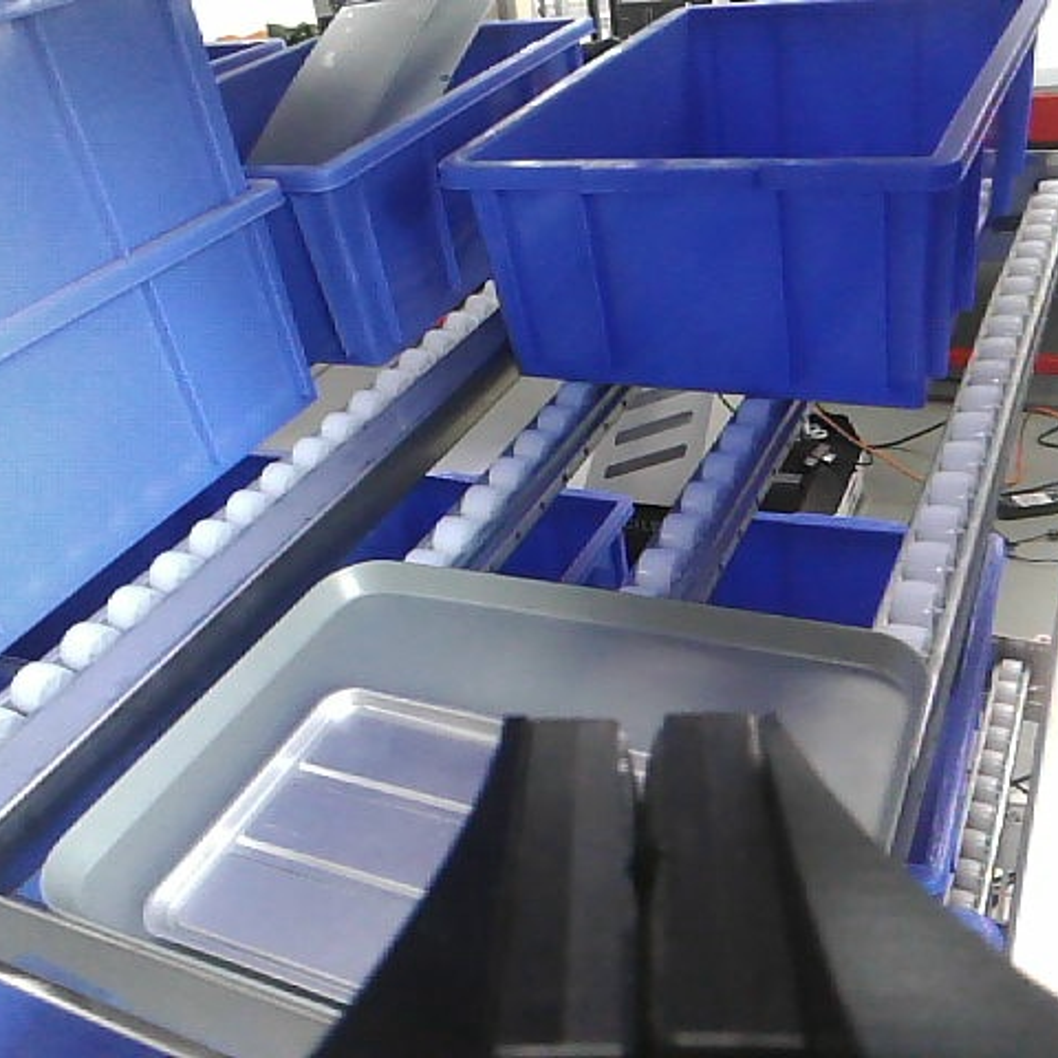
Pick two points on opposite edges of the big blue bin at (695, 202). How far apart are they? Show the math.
Actual size ≈ 34.0 cm
Edges: (477, 202), (977, 202)
Size in the image = 977 - 477 = 500 px
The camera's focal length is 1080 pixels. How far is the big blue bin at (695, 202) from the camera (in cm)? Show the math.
Depth = focal length × actual size / size in the image = 1080 × 34.0 / 500 = 73.4 cm
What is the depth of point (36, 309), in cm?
61.6
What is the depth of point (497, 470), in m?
0.77
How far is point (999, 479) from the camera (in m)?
0.69
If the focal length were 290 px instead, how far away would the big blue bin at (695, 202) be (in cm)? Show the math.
Depth = focal length × actual size / size in the image = 290 × 34.0 / 500 = 19.7 cm
